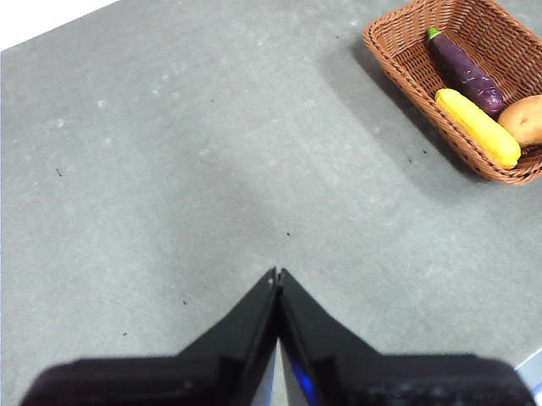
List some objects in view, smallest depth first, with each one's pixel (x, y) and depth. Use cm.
1. yellow zucchini: [498, 144], 44.2 cm
2. brown potato: [522, 118], 45.6 cm
3. purple eggplant: [459, 72], 52.0 cm
4. brown wicker basket: [507, 51], 53.0 cm

